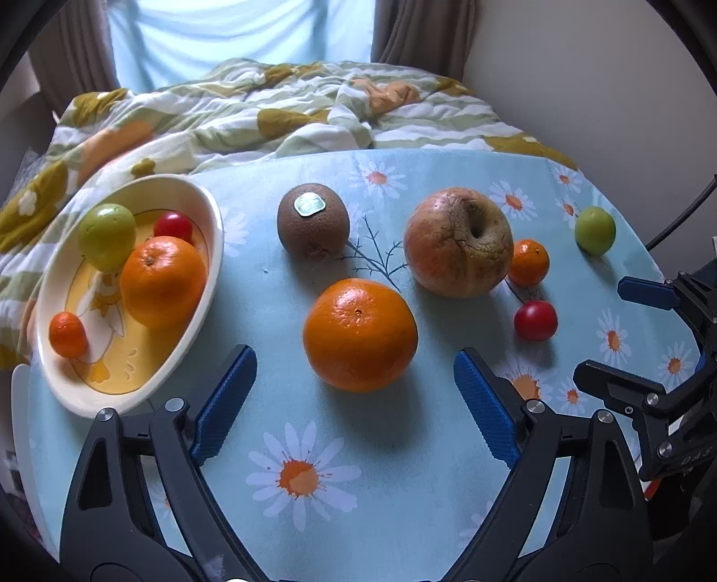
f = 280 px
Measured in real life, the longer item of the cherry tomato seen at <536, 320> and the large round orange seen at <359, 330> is the large round orange.
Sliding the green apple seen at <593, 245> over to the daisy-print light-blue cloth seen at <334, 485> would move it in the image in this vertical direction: down.
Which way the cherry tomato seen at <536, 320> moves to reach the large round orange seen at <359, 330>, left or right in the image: left.
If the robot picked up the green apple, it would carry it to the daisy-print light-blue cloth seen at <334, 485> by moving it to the left in the frame.
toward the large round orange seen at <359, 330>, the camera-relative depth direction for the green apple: closer
